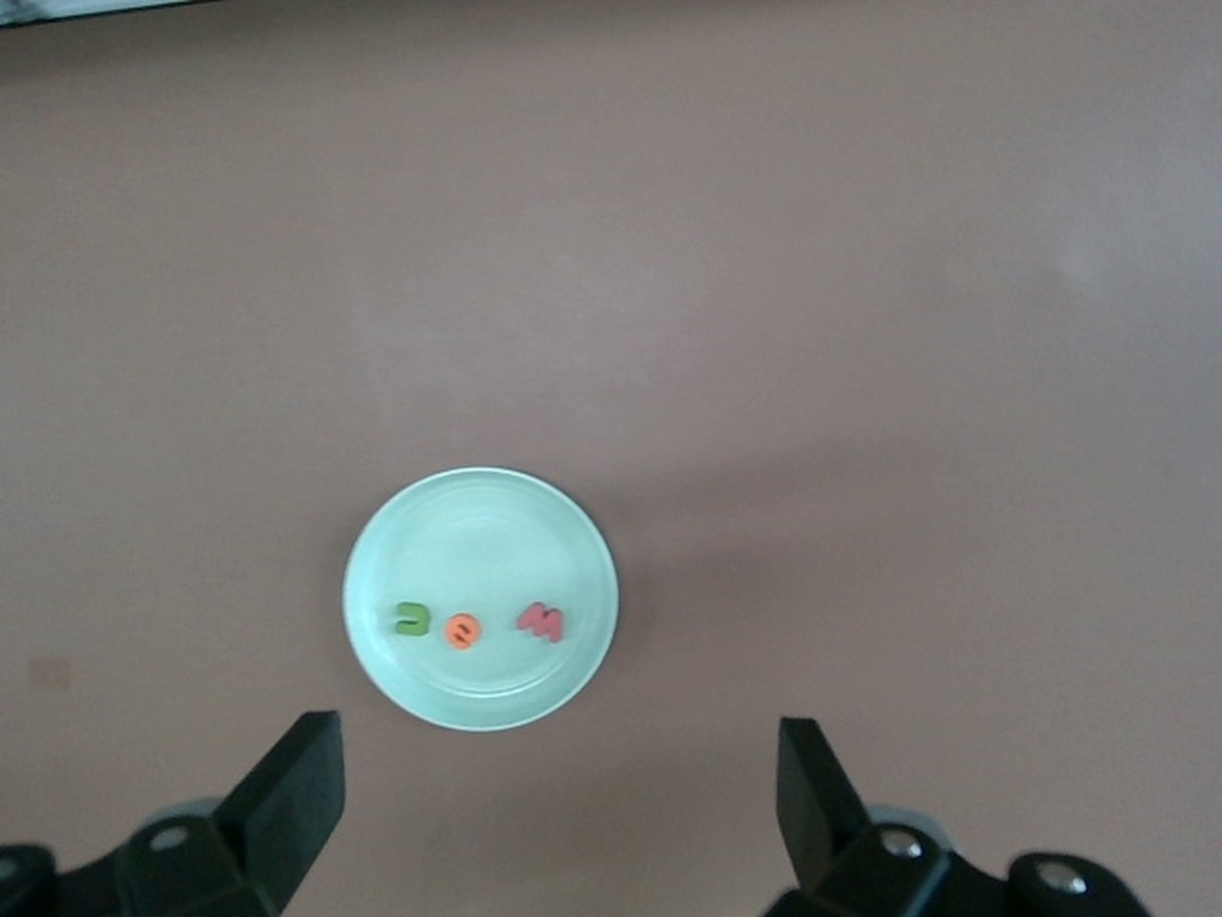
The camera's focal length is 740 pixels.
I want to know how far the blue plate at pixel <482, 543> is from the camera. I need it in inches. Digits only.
22.0
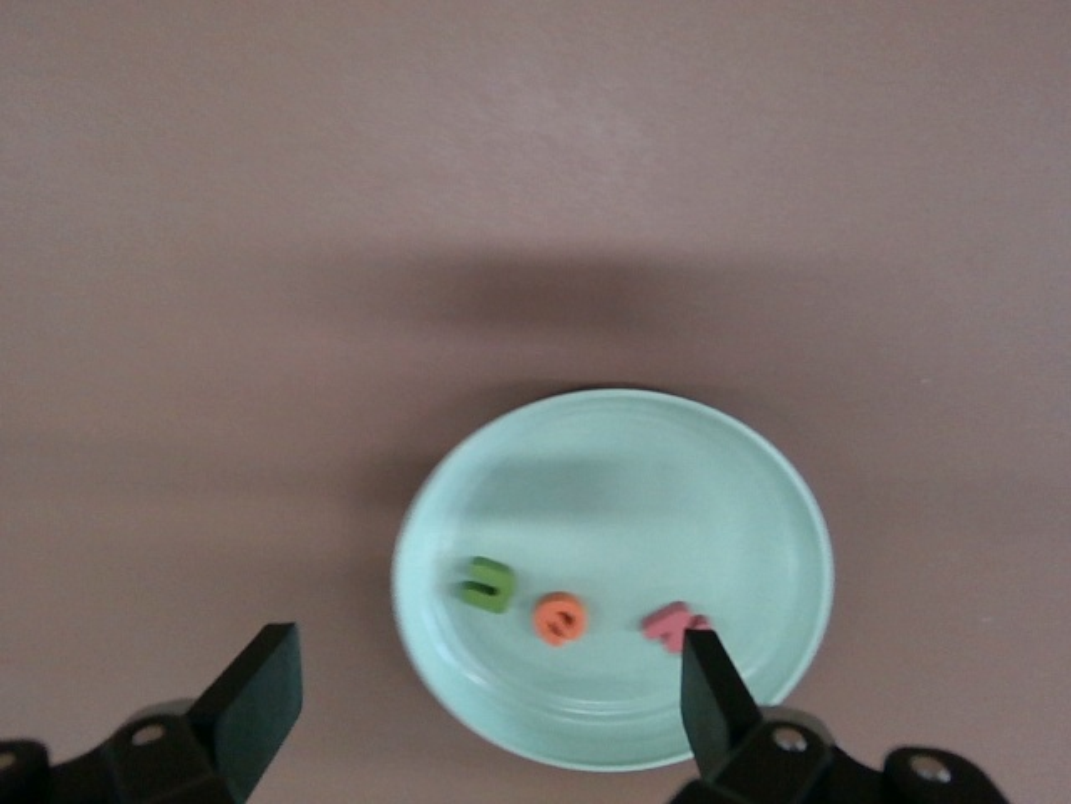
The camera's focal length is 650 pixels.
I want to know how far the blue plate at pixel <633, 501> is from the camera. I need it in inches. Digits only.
12.0
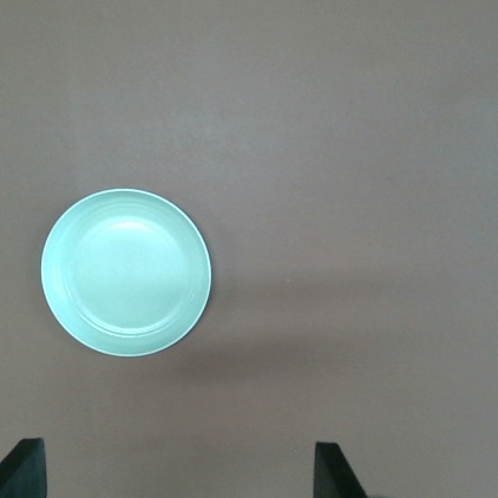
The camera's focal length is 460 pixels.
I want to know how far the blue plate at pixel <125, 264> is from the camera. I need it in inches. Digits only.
21.7
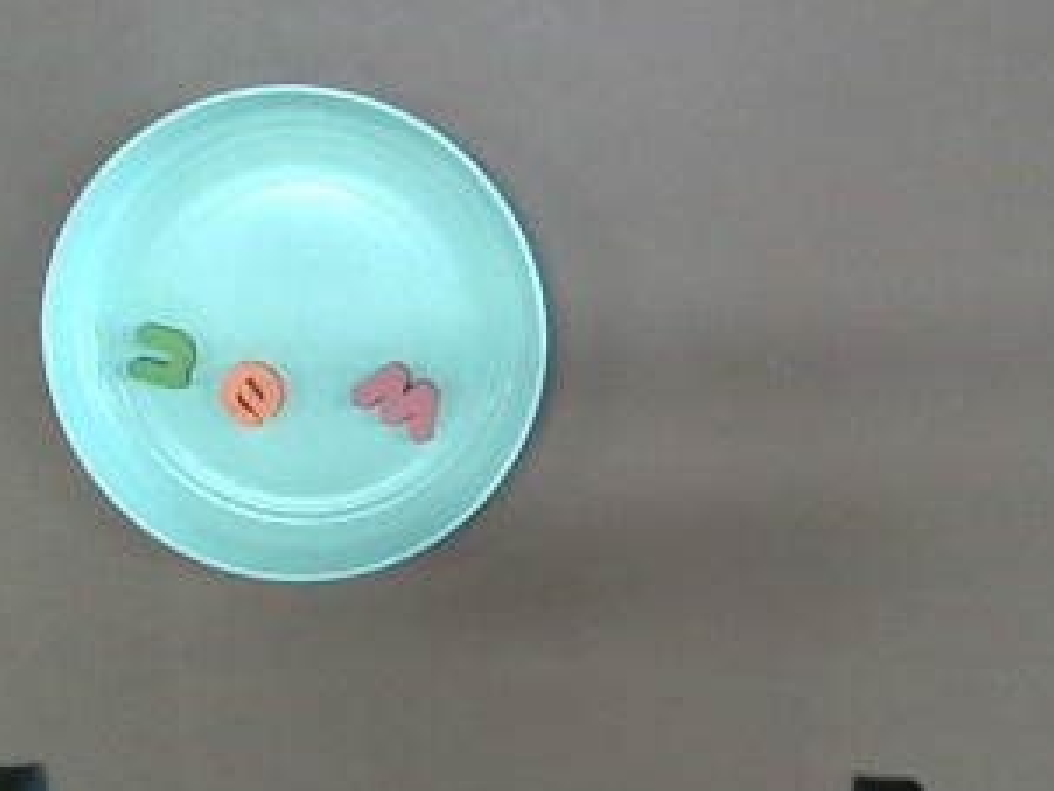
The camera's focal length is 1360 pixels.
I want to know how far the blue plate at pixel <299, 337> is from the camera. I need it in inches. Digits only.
21.8
